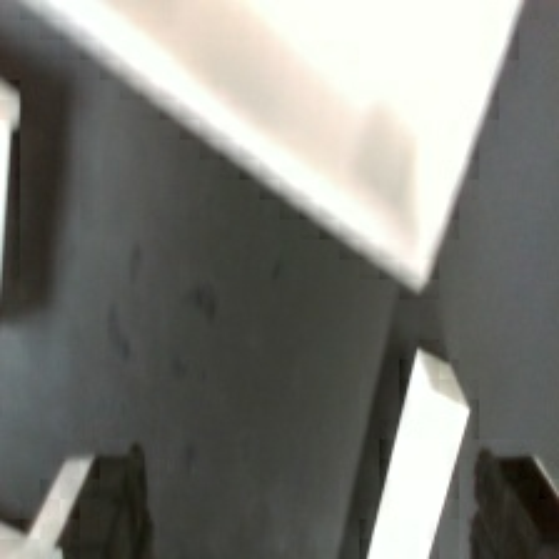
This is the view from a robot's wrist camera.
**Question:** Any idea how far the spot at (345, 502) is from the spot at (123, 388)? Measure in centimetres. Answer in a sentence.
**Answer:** The distance separating the spot at (345, 502) and the spot at (123, 388) is roughly 14.9 cm.

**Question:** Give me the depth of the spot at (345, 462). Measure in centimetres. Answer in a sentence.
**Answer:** The distance from the camera to the spot at (345, 462) comes out to 25.4 cm.

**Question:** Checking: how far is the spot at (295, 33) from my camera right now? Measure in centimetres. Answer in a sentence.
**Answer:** Judging by eye, the spot at (295, 33) is 20.8 cm from the camera.

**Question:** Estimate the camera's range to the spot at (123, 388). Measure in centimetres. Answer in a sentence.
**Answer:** The distance from the camera to the spot at (123, 388) comes out to 25.0 cm.

